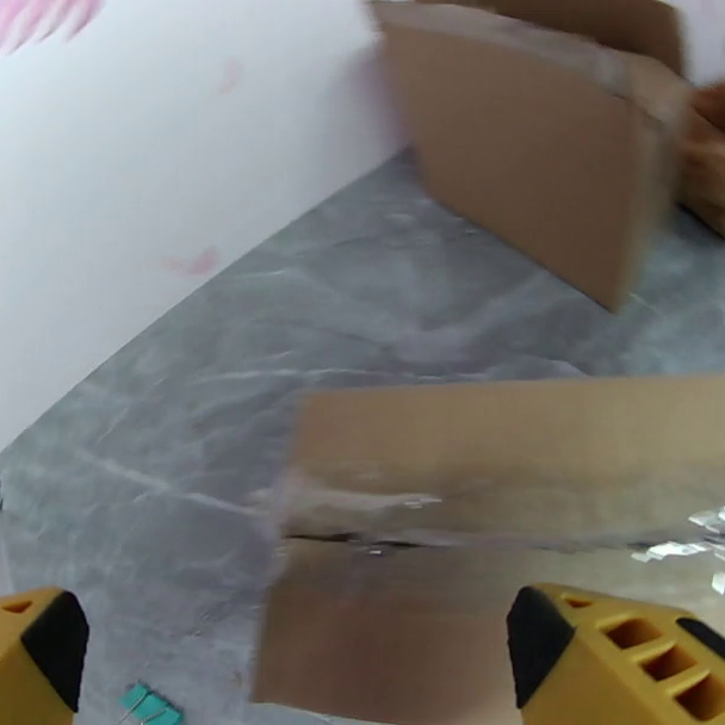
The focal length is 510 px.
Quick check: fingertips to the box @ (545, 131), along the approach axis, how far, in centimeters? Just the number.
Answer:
25.7
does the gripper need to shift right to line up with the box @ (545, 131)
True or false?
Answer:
true
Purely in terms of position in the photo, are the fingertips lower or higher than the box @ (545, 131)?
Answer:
lower
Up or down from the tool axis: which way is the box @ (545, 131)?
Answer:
up
